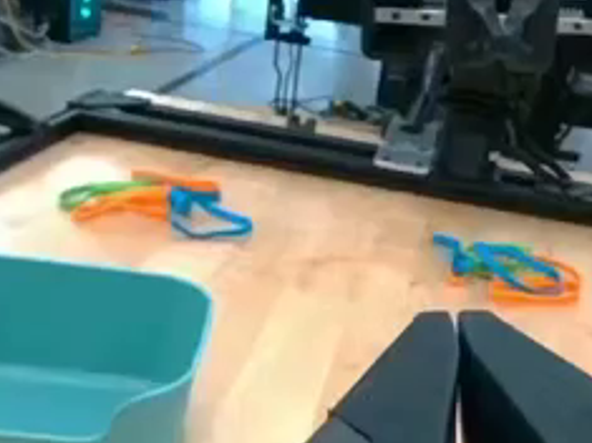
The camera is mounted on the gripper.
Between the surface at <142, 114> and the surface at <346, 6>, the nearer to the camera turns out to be the surface at <142, 114>.
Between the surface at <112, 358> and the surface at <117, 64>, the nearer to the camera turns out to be the surface at <112, 358>.
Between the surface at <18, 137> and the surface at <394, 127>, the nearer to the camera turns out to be the surface at <18, 137>.
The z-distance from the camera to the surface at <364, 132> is 863 mm.
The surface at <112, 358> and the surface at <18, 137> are 353 mm apart.
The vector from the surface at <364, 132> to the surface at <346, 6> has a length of 177 mm.
